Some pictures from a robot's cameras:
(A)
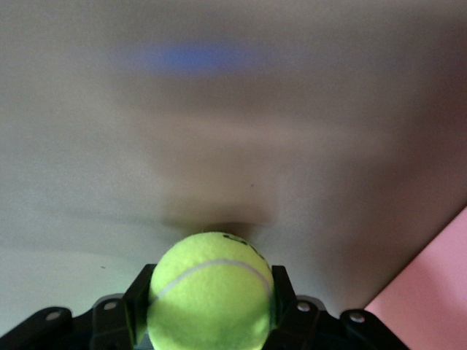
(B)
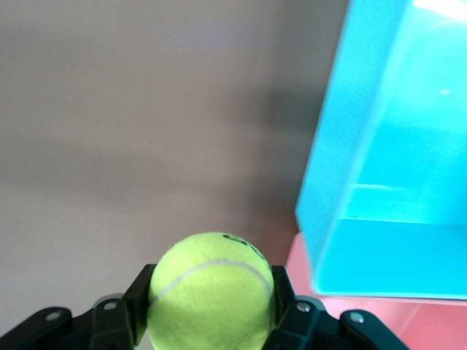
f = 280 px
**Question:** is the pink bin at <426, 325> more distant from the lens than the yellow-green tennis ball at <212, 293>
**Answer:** Yes

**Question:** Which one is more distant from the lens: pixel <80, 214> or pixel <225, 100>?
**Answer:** Pixel <80, 214>

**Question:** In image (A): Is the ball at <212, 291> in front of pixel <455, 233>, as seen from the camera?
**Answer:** Yes

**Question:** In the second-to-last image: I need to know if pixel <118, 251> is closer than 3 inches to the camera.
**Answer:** No

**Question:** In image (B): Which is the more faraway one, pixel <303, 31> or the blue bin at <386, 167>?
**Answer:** The blue bin at <386, 167>

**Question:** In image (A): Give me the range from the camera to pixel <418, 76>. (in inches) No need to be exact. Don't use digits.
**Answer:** Four inches

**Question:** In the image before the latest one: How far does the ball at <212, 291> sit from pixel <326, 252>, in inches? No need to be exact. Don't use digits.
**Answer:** Three inches

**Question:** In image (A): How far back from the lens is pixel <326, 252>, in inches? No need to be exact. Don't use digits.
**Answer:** Seven inches

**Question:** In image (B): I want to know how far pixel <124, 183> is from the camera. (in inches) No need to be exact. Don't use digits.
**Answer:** Eleven inches

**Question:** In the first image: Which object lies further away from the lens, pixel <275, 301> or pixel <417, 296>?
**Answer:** Pixel <417, 296>

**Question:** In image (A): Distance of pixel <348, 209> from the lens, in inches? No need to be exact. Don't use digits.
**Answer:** Six inches

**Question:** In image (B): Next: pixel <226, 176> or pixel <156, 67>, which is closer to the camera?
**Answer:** Pixel <156, 67>

